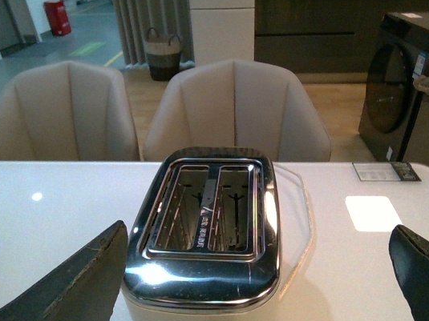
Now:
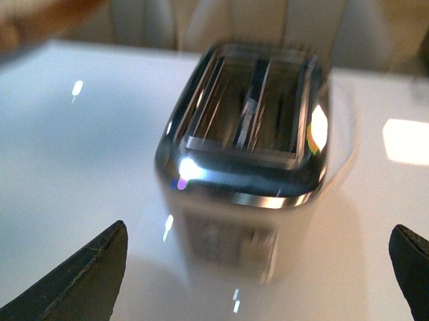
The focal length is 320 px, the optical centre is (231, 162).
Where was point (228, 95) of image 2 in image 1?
[187, 198]
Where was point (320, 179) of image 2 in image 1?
[278, 271]
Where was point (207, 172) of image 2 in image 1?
[170, 280]
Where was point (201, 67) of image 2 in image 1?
[160, 176]
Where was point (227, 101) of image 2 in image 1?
[186, 204]
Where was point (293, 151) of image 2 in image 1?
[250, 245]
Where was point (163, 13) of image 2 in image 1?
[123, 124]
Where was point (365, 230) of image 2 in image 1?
[336, 315]
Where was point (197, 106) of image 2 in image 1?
[158, 214]
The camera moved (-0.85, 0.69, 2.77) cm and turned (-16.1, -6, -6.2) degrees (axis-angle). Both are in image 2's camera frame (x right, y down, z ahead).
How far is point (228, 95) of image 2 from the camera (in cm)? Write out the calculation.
Match in image 1: (187, 198)
Lens distortion: small
Corrected for the turn = (187, 198) rotated by (16.1, 6, 6.2) degrees = (222, 104)
Parallax in y = 104 − 95 = 9 px, too small to triangulate
Depth by eye ≈ 37.5 cm
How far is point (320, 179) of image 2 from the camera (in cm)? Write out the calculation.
Match in image 1: (278, 271)
Lens distortion: small
Corrected for the turn = (278, 271) rotated by (16.1, 6, 6.2) degrees = (302, 184)
Parallax in x = 302 − 320 = -18 px
Pixels from centre = 302 − 231 = 71 px
Depth = (focal length × move right − pixels from centre × move ahead) / parallax = (320 × (-0.85) − 71 × 2.77) / (-18) = (-272 − 196.67) / (-18) = -468.67 / (-18) = 26.0 cm
